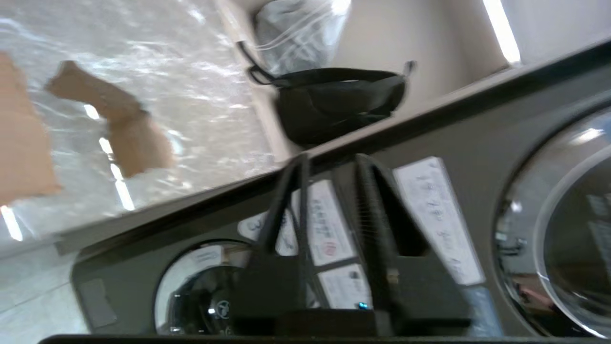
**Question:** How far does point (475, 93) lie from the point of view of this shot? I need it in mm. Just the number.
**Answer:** 614

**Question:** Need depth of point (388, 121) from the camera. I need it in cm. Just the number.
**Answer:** 66.9

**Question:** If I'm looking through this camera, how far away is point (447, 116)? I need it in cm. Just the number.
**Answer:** 64.5

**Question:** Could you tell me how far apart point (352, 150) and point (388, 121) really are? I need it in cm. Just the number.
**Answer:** 9.8

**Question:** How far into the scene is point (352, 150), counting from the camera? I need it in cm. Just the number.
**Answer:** 68.9

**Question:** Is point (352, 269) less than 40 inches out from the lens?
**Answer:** yes

